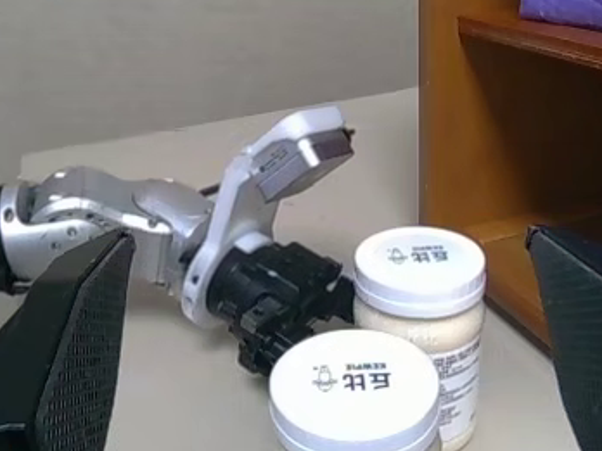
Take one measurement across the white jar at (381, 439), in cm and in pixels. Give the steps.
True size ≈ 5.3 cm
Opposite edges: (280, 442), (439, 438)
Size in pixels = √((439 − 280)² + (442 − 438)²) = 159 px
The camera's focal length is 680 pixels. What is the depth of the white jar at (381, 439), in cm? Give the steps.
Depth = focal length × true size / size in pixels = 680 × 5.3 / 159 = 22.7 cm
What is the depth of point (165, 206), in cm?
37.7
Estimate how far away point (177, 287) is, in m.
0.373
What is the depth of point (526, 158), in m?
0.465
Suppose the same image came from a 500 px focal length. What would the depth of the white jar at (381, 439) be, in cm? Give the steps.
Depth = focal length × true size / size in pixels = 500 × 5.3 / 159 = 16.7 cm
